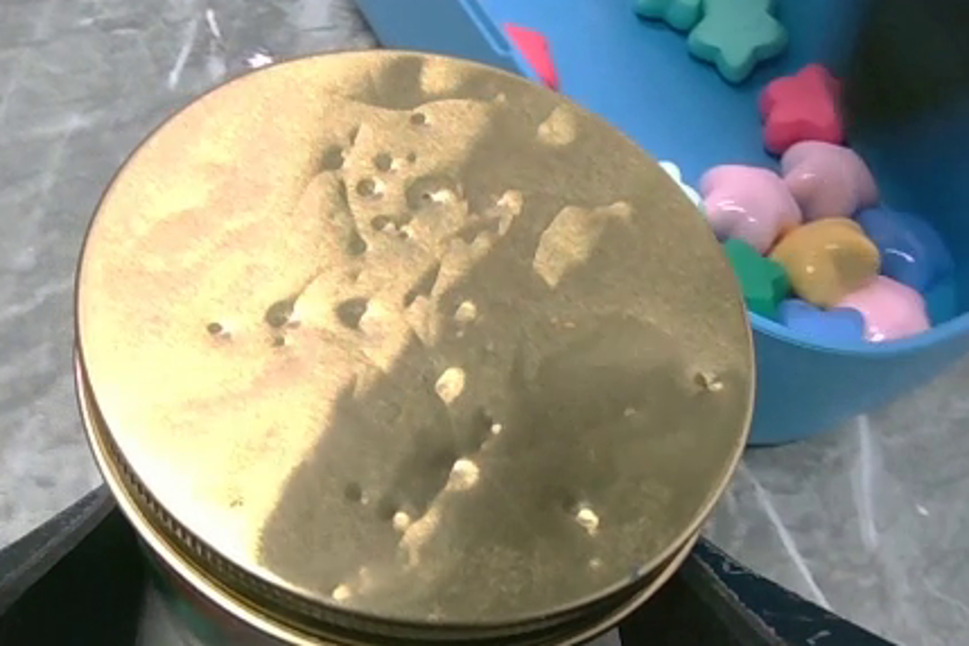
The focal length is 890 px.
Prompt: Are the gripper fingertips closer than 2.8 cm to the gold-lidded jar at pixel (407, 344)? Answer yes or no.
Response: no

